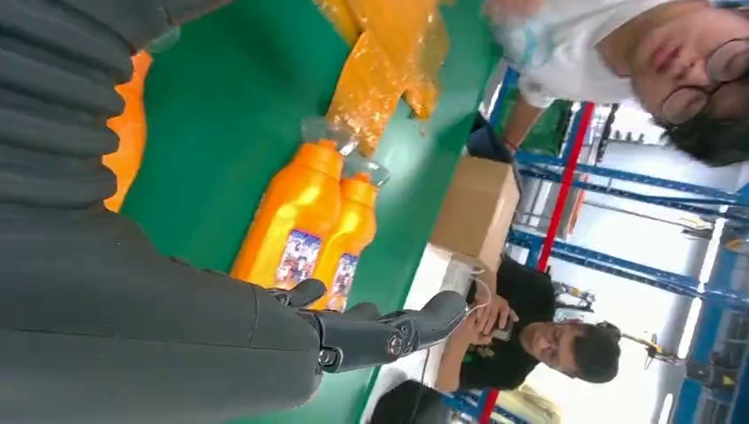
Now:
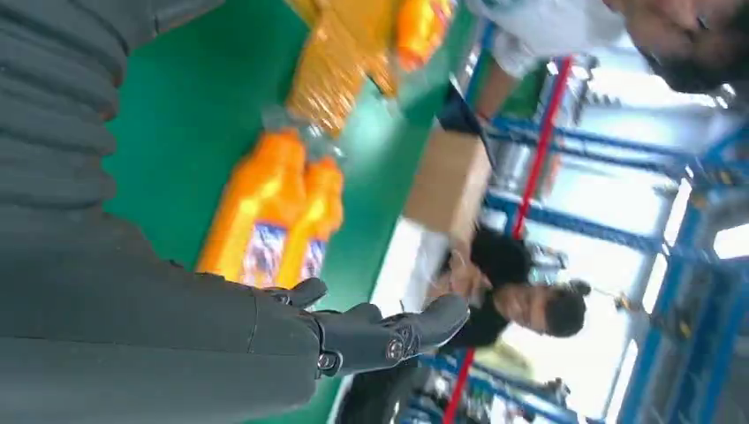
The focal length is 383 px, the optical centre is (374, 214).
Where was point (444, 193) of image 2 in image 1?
[473, 220]
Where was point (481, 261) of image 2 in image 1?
[507, 296]
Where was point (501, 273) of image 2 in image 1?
[527, 309]
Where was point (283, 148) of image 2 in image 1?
[321, 157]
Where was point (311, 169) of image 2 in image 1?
[347, 181]
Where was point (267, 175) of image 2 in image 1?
[304, 183]
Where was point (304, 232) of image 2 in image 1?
[337, 245]
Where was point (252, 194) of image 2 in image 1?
[288, 203]
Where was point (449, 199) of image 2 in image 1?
[477, 225]
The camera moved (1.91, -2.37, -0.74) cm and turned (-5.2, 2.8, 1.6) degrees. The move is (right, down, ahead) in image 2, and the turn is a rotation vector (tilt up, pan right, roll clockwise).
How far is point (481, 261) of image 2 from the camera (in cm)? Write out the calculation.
In image 1: (507, 296)
Lens distortion: small
With the camera's turn undone = (507, 296) rotated by (5.2, -2.8, -1.6) degrees = (486, 256)
Shift in x = 486 - 481 = 5 px, too small to triangulate
Depth ≈ 156.0 cm
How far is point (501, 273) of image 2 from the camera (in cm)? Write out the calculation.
In image 1: (527, 309)
Lens distortion: small
With the camera's turn undone = (527, 309) rotated by (5.2, -2.8, -1.6) degrees = (505, 268)
Shift in y = 268 - 273 = -5 px, too small to triangulate
Depth ≈ 152.0 cm
